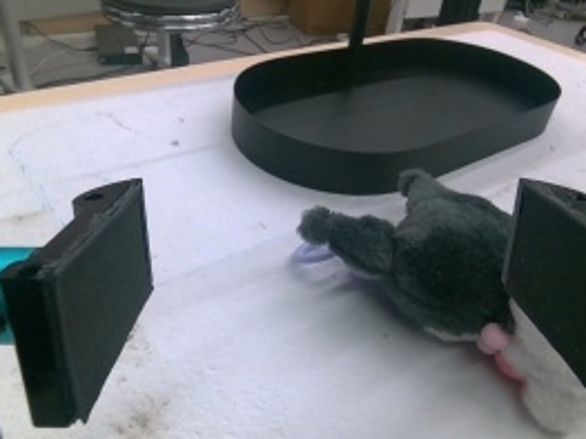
### Checking: how far is the point at [484, 306] from the point at [308, 10] in millimetres? Return JSON.
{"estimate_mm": 2490}

### Report the depth value at the point at [308, 10]. Use millimetres. Return JSON.
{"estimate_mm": 2421}

### The point at [223, 14] — depth in millimetres? Return JSON.
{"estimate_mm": 1075}

### Answer this for the image: the point at [241, 38] closer to the camera than the point at [382, 123]? Return JSON.
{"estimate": false}

### Which is nearer in depth, the point at [469, 150] or the point at [290, 14]? Return JSON.
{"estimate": "point at [469, 150]"}

### Has the point at [484, 306] got more than 100mm of space between it and the camera? Return JSON.
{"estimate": true}

### How far is the point at [290, 14] from the point at [382, 123] in millimetres? Return JSON.
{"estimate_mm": 2412}

